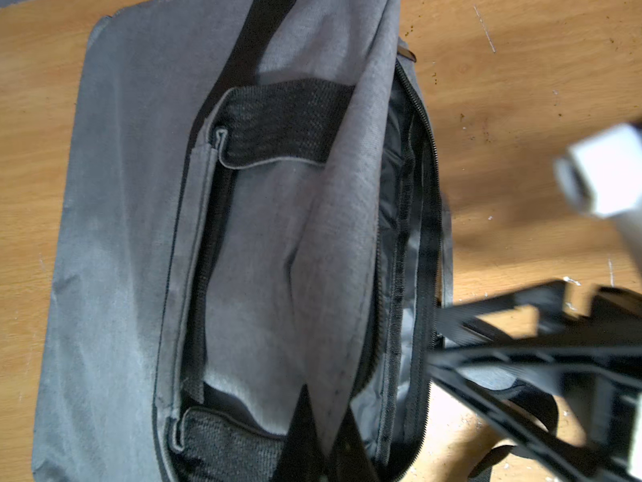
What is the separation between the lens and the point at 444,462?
0.916ft

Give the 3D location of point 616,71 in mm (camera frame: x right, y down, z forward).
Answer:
(293, -157, 277)

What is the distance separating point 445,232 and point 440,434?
19.3 centimetres

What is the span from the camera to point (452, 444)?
27.9 centimetres

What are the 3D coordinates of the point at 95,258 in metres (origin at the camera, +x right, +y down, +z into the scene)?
(-0.183, 0.013, 0.211)

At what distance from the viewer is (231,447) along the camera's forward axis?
0.385 feet

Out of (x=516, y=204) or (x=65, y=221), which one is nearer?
(x=65, y=221)

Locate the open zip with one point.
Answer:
(423, 208)

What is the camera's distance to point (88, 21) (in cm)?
30.5

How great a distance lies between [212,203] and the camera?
4.91 inches

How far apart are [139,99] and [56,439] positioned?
286 mm

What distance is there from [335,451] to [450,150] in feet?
0.936

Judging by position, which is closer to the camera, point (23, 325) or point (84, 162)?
point (84, 162)

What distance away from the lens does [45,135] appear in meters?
0.300

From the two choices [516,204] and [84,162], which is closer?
[84,162]

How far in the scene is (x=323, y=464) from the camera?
0.065m

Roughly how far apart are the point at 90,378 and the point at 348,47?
0.920 ft

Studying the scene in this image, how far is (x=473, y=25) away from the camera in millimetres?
283
